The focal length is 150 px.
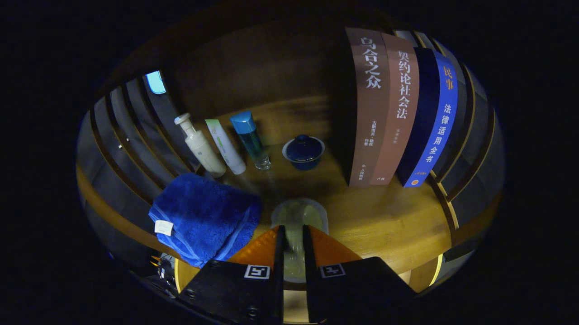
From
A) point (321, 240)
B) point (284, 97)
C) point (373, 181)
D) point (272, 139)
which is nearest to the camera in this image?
point (321, 240)

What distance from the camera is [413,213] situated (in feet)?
0.55

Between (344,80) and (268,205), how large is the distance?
0.30m

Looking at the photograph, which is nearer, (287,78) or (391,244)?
(391,244)

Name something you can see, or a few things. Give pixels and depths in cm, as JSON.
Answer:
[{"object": "folded blue towel", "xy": [205, 216], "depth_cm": 17.0}, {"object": "wooden countertop", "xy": [389, 221], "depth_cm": 17.3}]

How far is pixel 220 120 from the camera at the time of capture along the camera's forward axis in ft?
1.04

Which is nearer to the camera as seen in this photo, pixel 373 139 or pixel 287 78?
pixel 373 139

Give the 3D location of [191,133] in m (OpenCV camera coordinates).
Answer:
(-0.200, -0.078, 0.233)

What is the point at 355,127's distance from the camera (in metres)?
0.15

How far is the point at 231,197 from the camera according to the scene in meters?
0.19

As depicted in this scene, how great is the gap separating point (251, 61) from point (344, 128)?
0.27 meters

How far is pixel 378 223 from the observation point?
17.6 cm

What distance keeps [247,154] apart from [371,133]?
0.924ft

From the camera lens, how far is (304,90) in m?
0.26

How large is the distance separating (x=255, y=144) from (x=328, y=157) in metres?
0.15

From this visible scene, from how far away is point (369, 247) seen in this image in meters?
0.15

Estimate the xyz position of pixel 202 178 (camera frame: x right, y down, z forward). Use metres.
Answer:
(-0.161, 0.020, 0.228)

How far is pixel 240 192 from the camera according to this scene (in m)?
0.20
